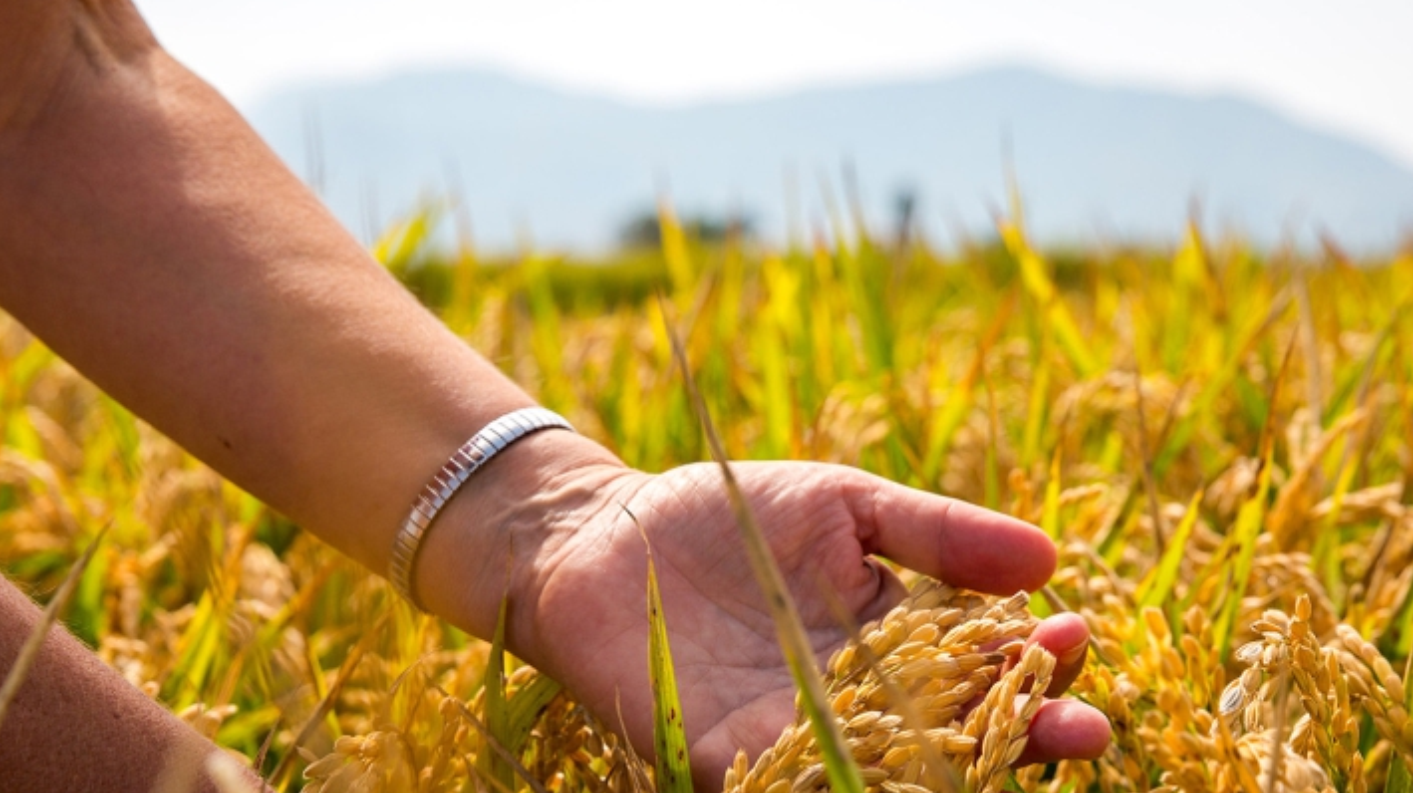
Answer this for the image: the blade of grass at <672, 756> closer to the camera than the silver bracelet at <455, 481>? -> Yes.
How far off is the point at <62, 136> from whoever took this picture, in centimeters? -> 48.4 centimeters.
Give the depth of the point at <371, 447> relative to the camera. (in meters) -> 0.471 meters.
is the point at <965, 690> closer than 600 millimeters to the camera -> Yes.
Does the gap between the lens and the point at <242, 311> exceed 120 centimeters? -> No.
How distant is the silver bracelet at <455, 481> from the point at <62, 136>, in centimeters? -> 15.7 centimeters.
